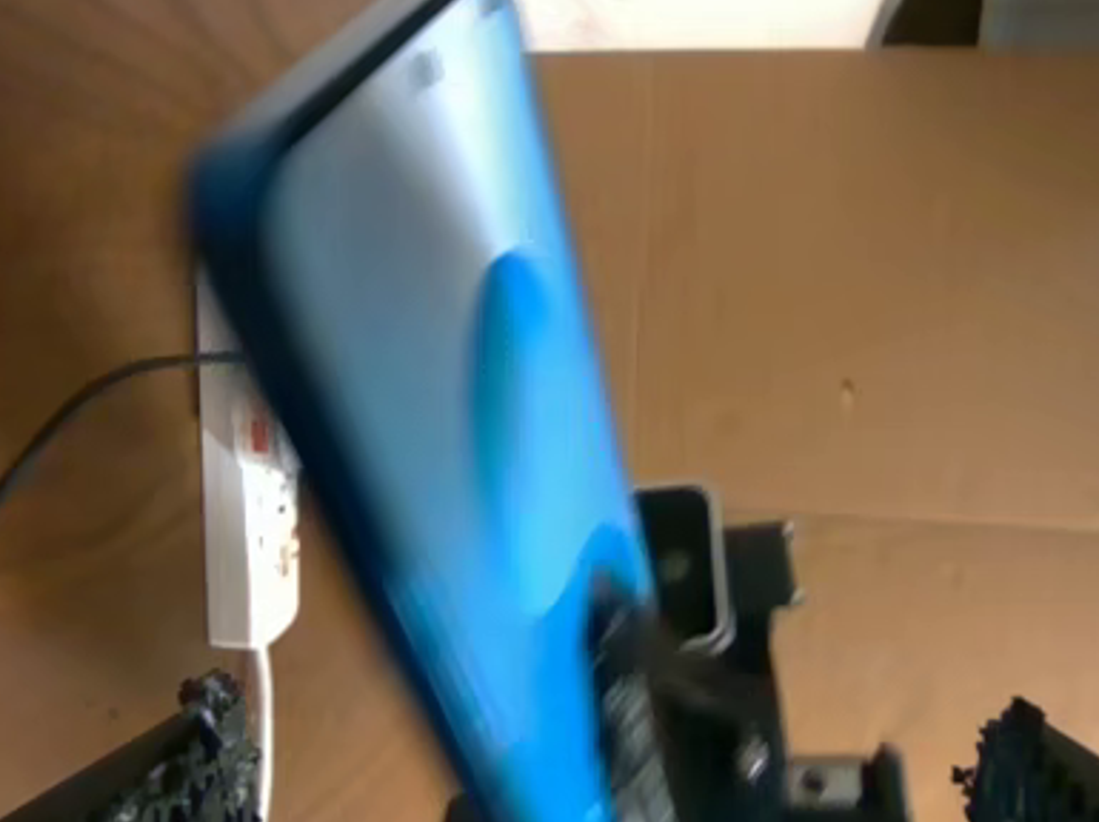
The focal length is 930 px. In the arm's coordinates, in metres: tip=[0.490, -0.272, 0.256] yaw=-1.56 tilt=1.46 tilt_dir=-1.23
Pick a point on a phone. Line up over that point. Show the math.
Phone: at (378, 221)
Going straight down, the gripper lands at: (499, 755)
Offset right in the picture ≈ -0.012 m
Offset up in the picture ≈ 0.053 m
Picture right, in the arm's axes = (cos(yaw), sin(yaw)) = (cos(-1.56), sin(-1.56)) = (0.011, -1.000)
Picture up, in the arm's axes = (-sin(yaw), cos(yaw)) = (1.000, 0.011)
Move = offset right × picture right + offset up × picture up = -0.012 × (0.011, -1.000) + 0.053 × (1.000, 0.011) = (0.053, 0.013) m
Goal = tip + move = (0.490, -0.272) + (0.053, 0.013) = (0.543, -0.259) m
Distance to move = √(0.053² + 0.013²) = 0.055 m
Already lined up (within 0.02 m)? 0.055 ≥ 0.02, so no
